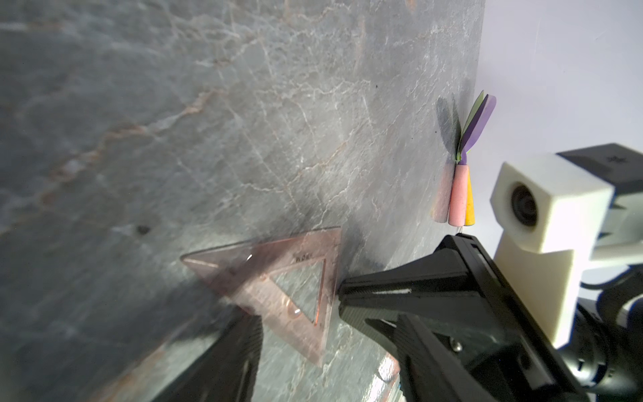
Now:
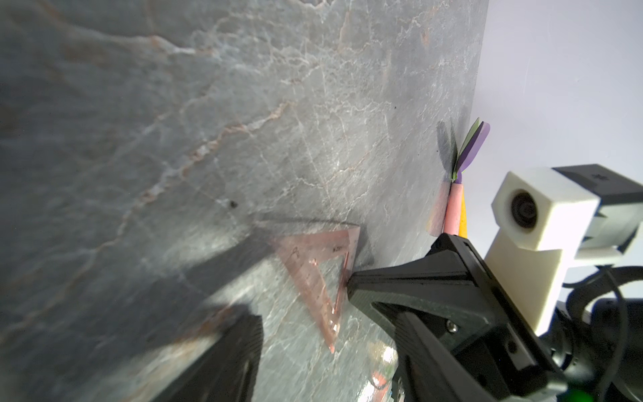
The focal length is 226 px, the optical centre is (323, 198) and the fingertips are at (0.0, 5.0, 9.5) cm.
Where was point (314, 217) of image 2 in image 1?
[275, 227]
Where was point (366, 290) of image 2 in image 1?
[356, 306]
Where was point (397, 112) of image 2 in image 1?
[380, 91]
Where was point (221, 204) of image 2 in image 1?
[121, 232]
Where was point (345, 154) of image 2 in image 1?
[311, 148]
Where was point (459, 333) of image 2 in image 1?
[464, 353]
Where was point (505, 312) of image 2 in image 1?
[518, 322]
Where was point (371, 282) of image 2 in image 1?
[362, 297]
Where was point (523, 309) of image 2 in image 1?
[538, 317]
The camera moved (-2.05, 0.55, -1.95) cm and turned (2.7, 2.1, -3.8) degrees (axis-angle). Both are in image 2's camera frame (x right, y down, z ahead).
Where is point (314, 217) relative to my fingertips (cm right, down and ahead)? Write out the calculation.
In image 1: (275, 227)
Lens distortion: small
With the camera's turn undone = (275, 227) rotated by (-2.7, -2.1, 3.8) degrees = (264, 235)
Parallax in x = 264 - 314 = -50 px
Pixels from centre = 264 - 323 = -59 px
Depth = (focal length * move right - pixels from centre * move ahead) / parallax = (226 * (-2.05) - (-59) * (-1.95)) / (-50) = (-463.3 - 115.05) / (-50) = -578.35 / (-50) = 11.6 cm
Right of the camera = (x - centre x) * depth / focal length = (314 - 323) * 11.6 / 226 = -0.5 cm
Down from the camera = (y - centre y) * depth / focal length = (217 - 198) * 11.6 / 226 = 1.0 cm
Offset = (right, down, depth) - fingertips = (-0.5, 1.0, 11.6) - (0.0, 5.0, 9.5) = (-0.5, -4.0, 2.1) cm
Between the fingers? no
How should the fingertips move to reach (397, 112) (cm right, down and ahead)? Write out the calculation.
In image 1: (380, 91)
Lens distortion: small
With the camera's turn undone = (380, 91) rotated by (-2.7, -2.1, 3.8) degrees = (377, 108)
Parallax in x = 377 - 397 = -20 px
Pixels from centre = 377 - 323 = 54 px
Depth = (focal length * move right - pixels from centre * move ahead) / parallax = (226 * (-2.05) - 54 * (-1.95)) / (-20) = (-463.3 - (-105.3)) / (-20) = -358 / (-20) = 17.9 cm
Right of the camera ≈ 5.9 cm
Down from the camera ≈ -6.4 cm
Offset = (right, down, depth) - fingertips = (5.9, -6.4, 17.9) - (0.0, 5.0, 9.5) = (5.9, -11.4, 8.4) cm
Between the fingers? no
